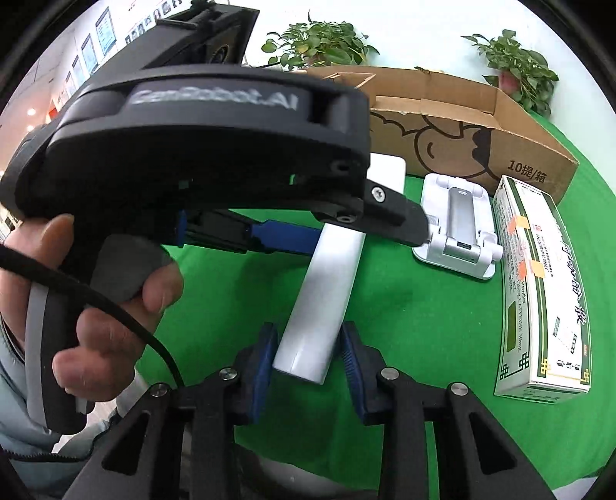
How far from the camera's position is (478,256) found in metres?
0.13

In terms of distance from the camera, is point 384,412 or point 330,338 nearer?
point 384,412

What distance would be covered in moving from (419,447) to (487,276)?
0.459 ft

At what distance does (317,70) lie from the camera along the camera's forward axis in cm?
39.1

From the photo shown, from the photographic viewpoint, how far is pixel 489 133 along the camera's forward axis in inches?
5.09

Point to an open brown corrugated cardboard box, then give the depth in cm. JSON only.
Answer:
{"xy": [481, 146], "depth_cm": 14.4}

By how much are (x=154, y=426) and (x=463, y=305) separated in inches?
6.94

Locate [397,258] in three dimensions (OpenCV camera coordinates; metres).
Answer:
(0.066, -0.008, 0.166)

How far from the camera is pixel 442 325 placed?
5.20 inches

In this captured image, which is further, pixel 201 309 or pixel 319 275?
pixel 201 309

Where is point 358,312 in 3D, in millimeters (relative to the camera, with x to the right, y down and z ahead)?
(33, 28, 151)

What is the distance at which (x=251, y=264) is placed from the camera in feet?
0.62

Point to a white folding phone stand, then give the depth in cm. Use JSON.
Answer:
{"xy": [457, 231], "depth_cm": 14.3}

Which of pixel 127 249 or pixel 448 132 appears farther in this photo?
pixel 448 132

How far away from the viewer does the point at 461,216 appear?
0.15 meters

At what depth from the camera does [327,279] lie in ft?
0.42

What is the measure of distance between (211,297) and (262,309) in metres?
0.05

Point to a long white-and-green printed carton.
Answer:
(538, 289)

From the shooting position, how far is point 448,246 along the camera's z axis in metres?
0.14

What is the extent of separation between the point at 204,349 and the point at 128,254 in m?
0.10
